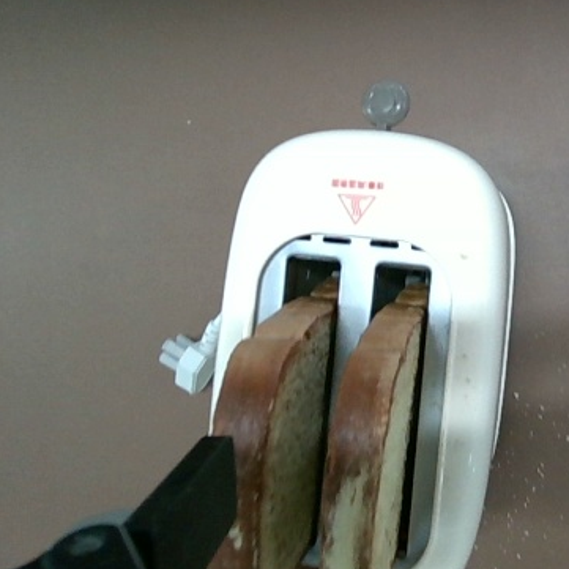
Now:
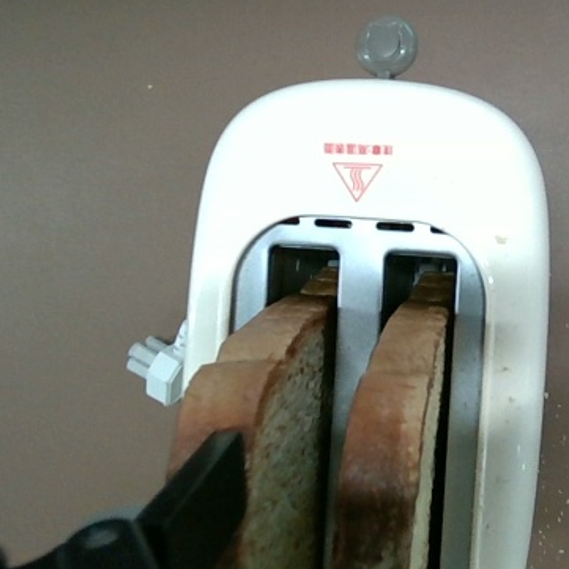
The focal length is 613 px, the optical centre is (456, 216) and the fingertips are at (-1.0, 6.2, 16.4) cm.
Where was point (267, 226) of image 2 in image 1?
[286, 241]
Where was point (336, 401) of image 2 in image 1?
[334, 379]
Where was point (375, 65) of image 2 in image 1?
[376, 117]
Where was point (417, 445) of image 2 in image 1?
[388, 398]
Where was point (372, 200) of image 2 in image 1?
[367, 223]
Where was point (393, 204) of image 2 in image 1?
[383, 226]
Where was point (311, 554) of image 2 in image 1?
[312, 500]
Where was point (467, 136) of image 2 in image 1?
[441, 176]
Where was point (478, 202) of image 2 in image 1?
[448, 227]
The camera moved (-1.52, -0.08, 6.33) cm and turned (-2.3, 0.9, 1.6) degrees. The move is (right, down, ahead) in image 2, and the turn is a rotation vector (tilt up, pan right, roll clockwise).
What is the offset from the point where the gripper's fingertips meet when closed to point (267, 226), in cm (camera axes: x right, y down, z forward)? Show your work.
Same point in image 1: (286, 241)
Lens distortion: small
Without the rotation = (286, 241) rotated by (2.3, -0.9, -1.6) degrees = (276, 221)
Shift in x = 276 - 267 = 9 px, too small to triangulate
Estimated depth: about 21.1 cm
Right of the camera = (x - centre x) * depth / focal length = (267 - 456) * 21.1 / 613 = -6.5 cm
Down from the camera = (y - centre y) * depth / focal length = (226 - 216) * 21.1 / 613 = 0.3 cm
From the fingertips = (right, down, depth) - fingertips = (-6.5, 0.3, 21.1) - (-1.0, 6.2, 16.4) = (-5.5, -5.9, 4.7) cm
Between the fingers? no
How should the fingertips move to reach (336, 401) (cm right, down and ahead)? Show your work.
Same point in image 1: (334, 379)
Lens distortion: small
Without the rotation = (334, 379) rotated by (2.3, -0.9, -1.6) degrees = (329, 357)
Shift in y = 357 - 401 = -44 px
Pixels from centre = 357 - 216 = 141 px
Depth = (focal length * move down - pixels from centre * move ahead) / shift = (613 * (-0.08) - 141 * 6.33) / (-44) = (-49.04 - 892.53) / (-44) = -941.57 / (-44) = 21.4 cm
Right of the camera = (x - centre x) * depth / focal length = (336 - 456) * 21.4 / 613 = -4.2 cm
Down from the camera = (y - centre y) * depth / focal length = (401 - 216) * 21.4 / 613 = 6.5 cm
From the fingertips = (right, down, depth) - fingertips = (-4.2, 6.5, 21.4) - (-1.0, 6.2, 16.4) = (-3.2, 0.3, 5.0) cm
Between the fingers? no
